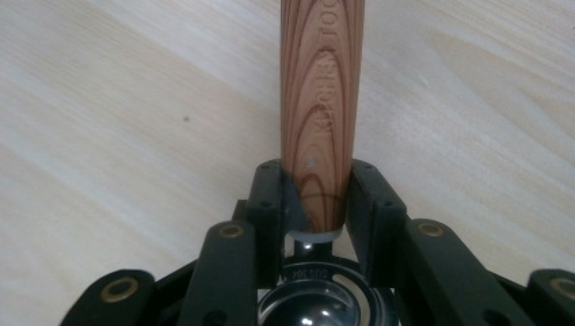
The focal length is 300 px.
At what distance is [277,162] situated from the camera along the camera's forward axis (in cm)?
10.5

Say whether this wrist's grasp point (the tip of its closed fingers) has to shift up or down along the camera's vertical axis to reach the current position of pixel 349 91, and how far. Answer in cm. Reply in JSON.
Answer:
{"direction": "up", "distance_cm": 2.6}

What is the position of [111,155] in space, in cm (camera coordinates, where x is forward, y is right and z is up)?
(14.7, -8.8, 0.4)

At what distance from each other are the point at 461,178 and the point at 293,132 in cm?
9.2

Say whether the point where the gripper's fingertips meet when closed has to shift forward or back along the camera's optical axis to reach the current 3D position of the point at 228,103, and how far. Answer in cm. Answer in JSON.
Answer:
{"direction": "forward", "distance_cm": 2.9}

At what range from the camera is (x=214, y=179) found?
14.3 centimetres

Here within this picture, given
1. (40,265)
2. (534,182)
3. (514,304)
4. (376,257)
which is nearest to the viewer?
(514,304)

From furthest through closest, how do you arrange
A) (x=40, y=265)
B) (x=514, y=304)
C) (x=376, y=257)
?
(x=40, y=265) > (x=376, y=257) > (x=514, y=304)

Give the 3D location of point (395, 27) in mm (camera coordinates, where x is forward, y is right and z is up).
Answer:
(134, 49, 61)

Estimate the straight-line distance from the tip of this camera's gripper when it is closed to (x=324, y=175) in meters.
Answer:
0.024

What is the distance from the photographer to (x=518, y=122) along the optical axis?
0.428 feet

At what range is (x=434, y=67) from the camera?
133 mm

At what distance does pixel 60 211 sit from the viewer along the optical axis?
0.151 m

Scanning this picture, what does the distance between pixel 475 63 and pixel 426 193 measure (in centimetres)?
6.2

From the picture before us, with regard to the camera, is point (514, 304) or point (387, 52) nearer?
point (514, 304)

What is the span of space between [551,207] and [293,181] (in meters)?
0.123

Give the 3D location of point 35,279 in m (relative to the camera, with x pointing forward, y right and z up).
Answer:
(0.153, -0.131, -0.061)

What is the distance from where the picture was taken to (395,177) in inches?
5.35

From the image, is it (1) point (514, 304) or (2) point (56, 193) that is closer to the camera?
(1) point (514, 304)

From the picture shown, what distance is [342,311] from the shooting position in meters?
0.090

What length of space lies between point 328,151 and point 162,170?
0.095m

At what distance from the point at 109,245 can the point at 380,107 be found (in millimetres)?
150

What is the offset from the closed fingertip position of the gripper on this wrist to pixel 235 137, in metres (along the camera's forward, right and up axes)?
(0.029, -0.034, 0.018)

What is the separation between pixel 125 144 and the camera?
14.6 cm

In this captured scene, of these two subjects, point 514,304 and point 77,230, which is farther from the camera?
point 77,230

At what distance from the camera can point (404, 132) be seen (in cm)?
13.5

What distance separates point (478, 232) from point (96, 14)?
0.691 feet
